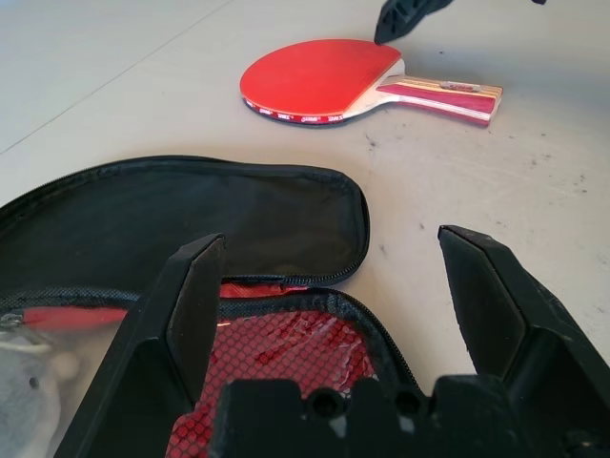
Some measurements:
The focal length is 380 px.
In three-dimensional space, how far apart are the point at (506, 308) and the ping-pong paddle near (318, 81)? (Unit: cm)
29.5 cm

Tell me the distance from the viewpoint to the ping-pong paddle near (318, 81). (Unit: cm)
33.3 cm

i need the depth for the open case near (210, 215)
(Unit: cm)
23.5 cm

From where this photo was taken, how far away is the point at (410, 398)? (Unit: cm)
6.2 cm

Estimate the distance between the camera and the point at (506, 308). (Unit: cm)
8.0 cm

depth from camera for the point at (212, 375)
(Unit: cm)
16.2 cm

